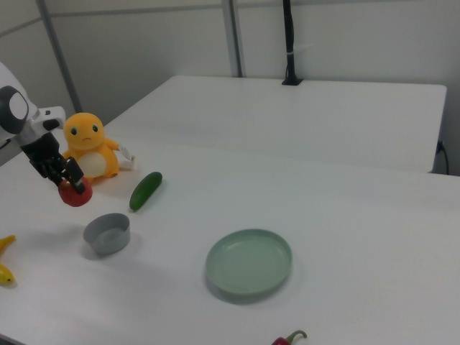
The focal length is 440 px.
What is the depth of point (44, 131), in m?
0.972
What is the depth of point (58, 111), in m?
0.987
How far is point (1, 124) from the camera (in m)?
0.834
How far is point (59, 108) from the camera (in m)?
1.005
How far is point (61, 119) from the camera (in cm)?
97.2
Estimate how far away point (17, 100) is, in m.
0.876
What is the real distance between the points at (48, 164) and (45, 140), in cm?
7.7
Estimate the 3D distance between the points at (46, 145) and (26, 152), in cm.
4.7
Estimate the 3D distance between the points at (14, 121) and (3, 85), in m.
0.090
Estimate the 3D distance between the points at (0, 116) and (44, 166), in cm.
23.3
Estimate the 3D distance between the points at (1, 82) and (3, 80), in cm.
0.9
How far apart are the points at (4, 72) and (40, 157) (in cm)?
20.1
